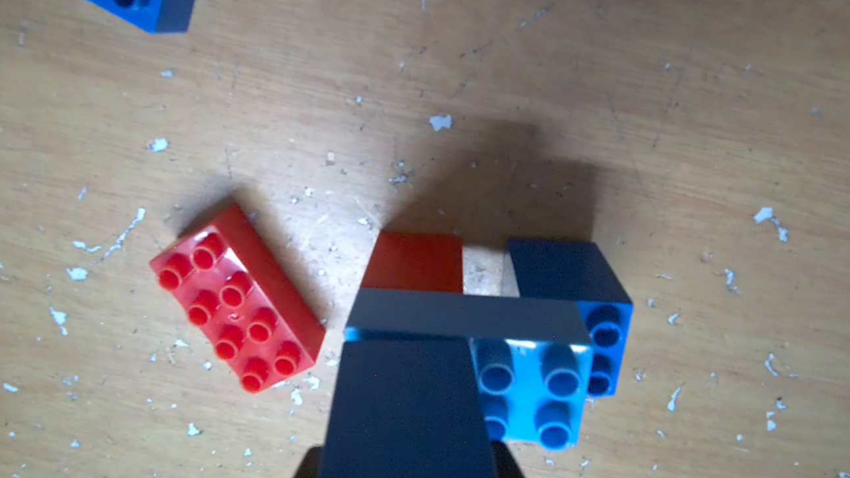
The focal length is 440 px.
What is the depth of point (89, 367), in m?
0.203
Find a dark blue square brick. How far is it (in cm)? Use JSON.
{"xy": [405, 413], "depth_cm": 8.3}
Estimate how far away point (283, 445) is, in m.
0.212
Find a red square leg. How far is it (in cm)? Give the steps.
Location: (415, 265)
Edge pixels: (369, 260), (462, 264)
Apparent span = sqrt((462 - 369)^2 + (264 - 260)^2) = 93 px
True span: about 3.1 cm
Distance from the camera = focal length * true span / apparent span = 440 * 3.1 / 93 = 14.7 cm
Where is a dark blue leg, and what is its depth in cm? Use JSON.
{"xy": [566, 272], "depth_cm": 14.3}
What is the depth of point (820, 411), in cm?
18.2
